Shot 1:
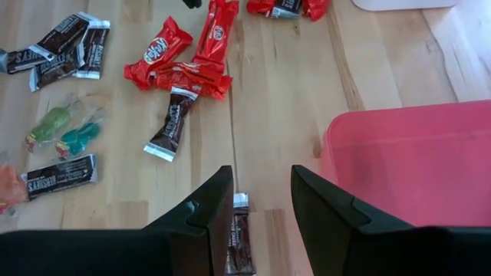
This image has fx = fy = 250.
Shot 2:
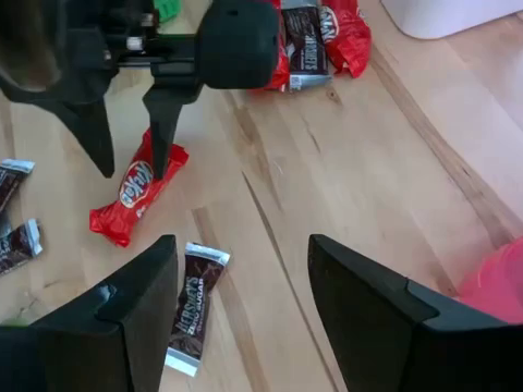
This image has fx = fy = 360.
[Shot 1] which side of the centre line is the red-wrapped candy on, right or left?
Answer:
left
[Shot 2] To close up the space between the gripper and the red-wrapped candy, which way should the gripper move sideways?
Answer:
left
